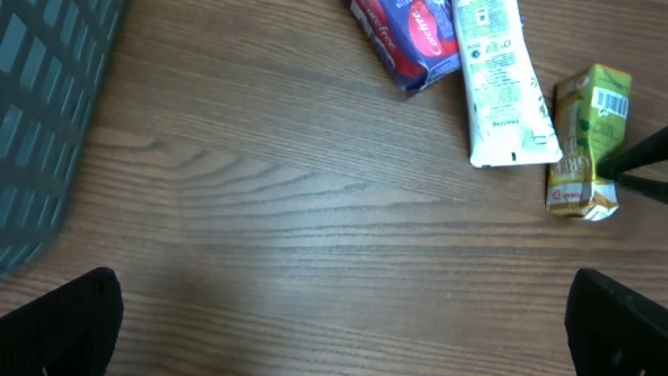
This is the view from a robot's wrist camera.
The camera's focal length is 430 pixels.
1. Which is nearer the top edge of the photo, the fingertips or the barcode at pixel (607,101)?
the barcode at pixel (607,101)
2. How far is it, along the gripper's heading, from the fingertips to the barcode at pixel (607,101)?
approx. 28.2 cm
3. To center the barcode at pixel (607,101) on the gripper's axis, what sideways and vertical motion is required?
23.9 cm right, then 6.0 cm down
